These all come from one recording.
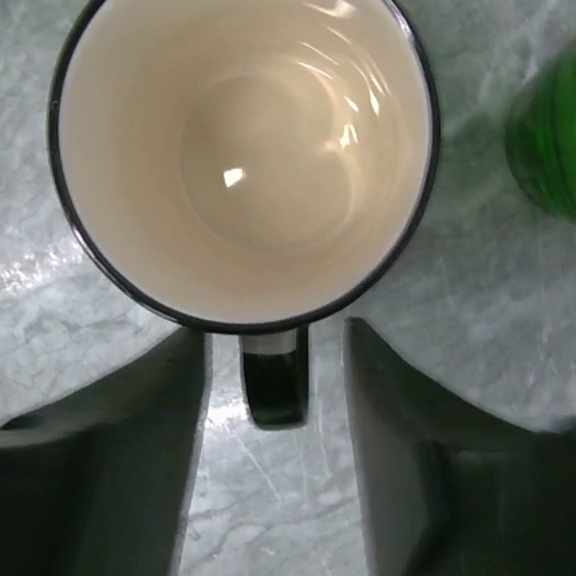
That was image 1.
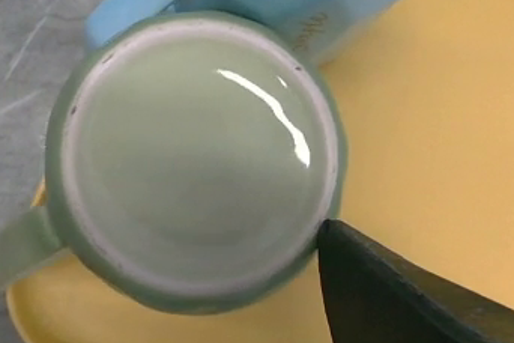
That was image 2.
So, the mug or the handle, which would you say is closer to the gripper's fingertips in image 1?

The handle.

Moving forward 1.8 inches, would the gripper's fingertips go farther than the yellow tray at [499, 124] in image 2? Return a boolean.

False

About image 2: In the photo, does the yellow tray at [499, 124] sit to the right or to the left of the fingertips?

Right.

